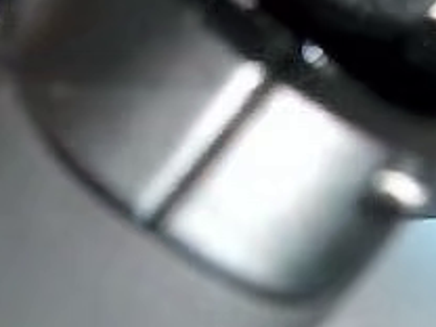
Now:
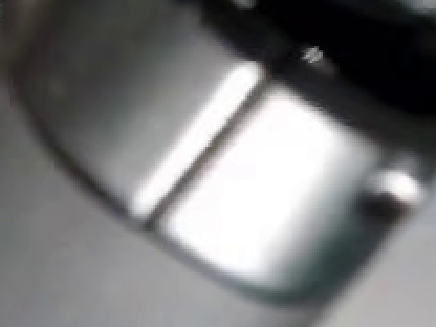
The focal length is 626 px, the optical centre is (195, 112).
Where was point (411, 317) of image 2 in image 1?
out of view
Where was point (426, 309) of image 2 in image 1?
out of view
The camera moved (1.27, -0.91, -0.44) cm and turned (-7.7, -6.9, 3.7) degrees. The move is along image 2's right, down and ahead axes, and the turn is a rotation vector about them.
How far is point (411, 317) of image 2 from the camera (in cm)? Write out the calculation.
Match in image 1: out of view, so can't triangulate
Depth ~ 75.5 cm
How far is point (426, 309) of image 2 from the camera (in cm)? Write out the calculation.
Match in image 1: out of view, so can't triangulate
Depth ~ 76.2 cm
